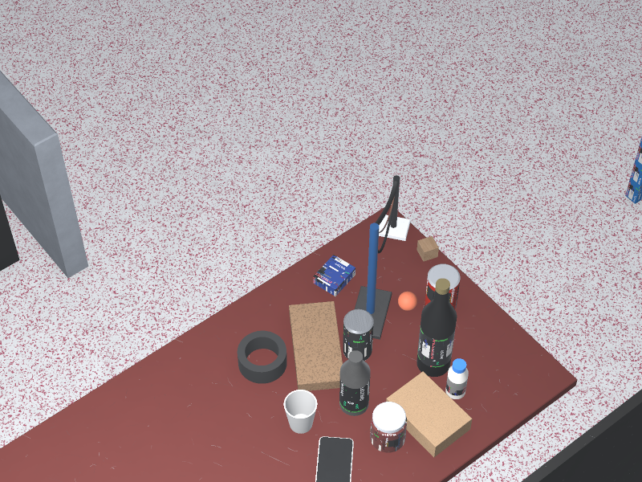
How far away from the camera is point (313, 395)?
2.859m

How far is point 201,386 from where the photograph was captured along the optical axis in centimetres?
297.1

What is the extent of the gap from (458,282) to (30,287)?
4.777 feet

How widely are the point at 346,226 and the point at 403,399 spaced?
120.4 cm

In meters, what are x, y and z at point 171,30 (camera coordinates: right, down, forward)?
(-0.510, -0.718, 4.555)

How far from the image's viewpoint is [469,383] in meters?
2.973

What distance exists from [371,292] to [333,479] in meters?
0.439

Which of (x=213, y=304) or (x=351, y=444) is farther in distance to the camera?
(x=213, y=304)

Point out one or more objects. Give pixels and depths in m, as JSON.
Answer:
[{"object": "can", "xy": [358, 332], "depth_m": 2.913}, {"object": "ball", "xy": [407, 300], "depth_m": 3.061}]

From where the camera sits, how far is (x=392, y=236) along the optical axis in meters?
3.215

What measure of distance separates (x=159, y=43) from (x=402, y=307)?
1.813 metres

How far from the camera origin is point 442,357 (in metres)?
2.926

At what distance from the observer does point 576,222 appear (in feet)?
13.251

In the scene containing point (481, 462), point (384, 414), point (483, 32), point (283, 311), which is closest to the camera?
point (384, 414)

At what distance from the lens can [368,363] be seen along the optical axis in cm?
300.6

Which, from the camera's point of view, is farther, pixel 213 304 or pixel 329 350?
pixel 213 304

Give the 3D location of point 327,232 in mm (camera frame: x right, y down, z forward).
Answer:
(21, -25, 4016)

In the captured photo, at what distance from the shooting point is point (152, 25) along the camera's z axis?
456.9cm
